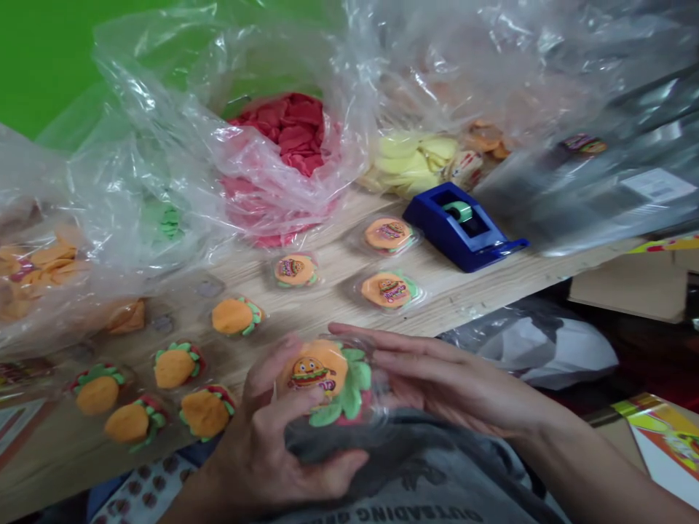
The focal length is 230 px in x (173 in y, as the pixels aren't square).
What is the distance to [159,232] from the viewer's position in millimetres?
312

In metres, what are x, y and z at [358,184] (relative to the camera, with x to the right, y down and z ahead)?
(0.012, -0.165, 0.377)

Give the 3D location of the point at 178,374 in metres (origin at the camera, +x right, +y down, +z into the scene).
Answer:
(-0.219, 0.194, 0.255)

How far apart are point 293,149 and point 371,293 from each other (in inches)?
13.00

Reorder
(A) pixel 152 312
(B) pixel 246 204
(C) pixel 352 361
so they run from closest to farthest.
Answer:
(C) pixel 352 361, (B) pixel 246 204, (A) pixel 152 312

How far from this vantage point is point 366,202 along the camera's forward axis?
1.309ft

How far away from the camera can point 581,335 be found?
776 millimetres

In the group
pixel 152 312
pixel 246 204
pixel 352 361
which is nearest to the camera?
pixel 352 361

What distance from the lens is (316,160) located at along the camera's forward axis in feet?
1.236

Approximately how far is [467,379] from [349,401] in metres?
0.075

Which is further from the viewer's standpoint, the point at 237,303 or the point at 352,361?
the point at 237,303

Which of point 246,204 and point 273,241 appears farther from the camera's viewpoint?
point 273,241

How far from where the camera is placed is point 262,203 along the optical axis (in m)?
0.288

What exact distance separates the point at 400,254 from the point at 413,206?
0.305ft

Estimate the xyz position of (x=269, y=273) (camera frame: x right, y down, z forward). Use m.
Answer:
(-0.123, 0.024, 0.333)

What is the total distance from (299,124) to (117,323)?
0.514 metres

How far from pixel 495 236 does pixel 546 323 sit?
68.0 centimetres

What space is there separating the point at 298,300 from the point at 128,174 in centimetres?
30.5

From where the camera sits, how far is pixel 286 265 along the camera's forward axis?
0.308m

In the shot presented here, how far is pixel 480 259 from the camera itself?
0.331 metres

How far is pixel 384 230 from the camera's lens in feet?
1.085

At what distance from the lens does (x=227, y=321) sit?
28.4cm

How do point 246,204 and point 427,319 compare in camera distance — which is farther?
point 427,319
